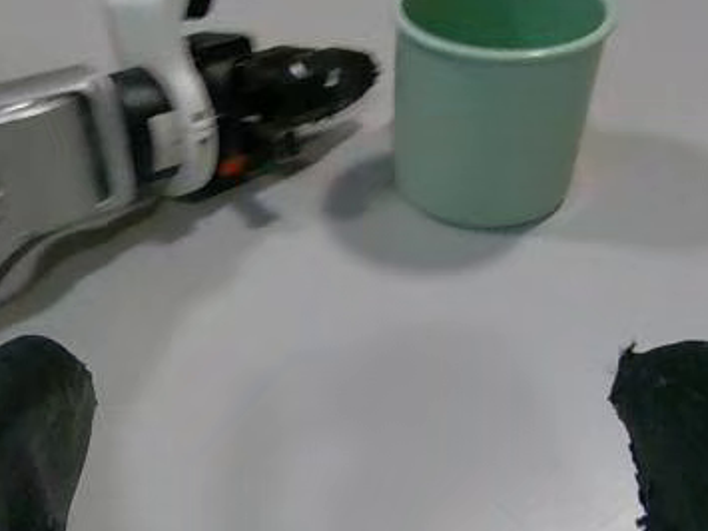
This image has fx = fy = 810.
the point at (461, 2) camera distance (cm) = 37.6
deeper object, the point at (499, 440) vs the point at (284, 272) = point at (284, 272)
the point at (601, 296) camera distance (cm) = 33.3
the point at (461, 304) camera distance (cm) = 33.1
